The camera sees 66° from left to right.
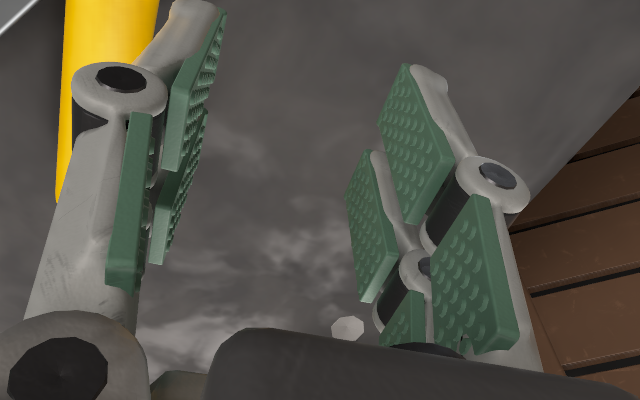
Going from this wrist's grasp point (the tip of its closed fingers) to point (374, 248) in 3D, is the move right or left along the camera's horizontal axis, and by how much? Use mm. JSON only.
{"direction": "right", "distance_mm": 22}

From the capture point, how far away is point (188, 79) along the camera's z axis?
3.77 inches

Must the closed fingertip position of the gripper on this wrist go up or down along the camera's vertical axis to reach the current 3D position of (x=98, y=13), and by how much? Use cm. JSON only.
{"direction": "up", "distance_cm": 4.3}

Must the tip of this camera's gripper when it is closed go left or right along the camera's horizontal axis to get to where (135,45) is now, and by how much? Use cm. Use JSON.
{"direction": "left", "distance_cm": 5.4}

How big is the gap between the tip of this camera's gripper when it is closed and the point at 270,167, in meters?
0.094

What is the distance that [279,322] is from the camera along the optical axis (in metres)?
0.305

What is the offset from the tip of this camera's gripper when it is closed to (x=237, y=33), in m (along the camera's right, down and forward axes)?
(-0.024, -0.048, 0.052)

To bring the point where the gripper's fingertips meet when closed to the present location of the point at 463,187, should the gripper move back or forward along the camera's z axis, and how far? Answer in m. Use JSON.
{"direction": "back", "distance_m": 0.035}

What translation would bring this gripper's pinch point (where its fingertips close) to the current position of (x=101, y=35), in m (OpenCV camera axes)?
(-0.062, -0.038, 0.023)

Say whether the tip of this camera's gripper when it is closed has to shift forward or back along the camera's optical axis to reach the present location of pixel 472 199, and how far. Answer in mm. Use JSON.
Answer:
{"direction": "back", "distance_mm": 39}

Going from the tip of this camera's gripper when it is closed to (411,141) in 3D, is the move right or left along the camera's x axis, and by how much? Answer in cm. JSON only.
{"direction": "right", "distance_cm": 3.0}

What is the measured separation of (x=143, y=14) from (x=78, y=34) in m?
0.022

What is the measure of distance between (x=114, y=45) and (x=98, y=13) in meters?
0.011

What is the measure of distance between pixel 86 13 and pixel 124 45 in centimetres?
1.4

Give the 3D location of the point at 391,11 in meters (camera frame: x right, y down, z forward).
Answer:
(0.027, -0.070, 0.184)

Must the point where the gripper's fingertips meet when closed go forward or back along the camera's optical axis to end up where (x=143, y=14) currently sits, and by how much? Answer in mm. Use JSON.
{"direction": "forward", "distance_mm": 25}

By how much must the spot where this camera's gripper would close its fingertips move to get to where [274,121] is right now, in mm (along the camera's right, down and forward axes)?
(-12, -19, 77)

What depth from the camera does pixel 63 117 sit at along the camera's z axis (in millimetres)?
182

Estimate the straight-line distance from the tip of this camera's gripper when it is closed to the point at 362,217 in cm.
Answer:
3.0

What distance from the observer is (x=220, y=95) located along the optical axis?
0.204m
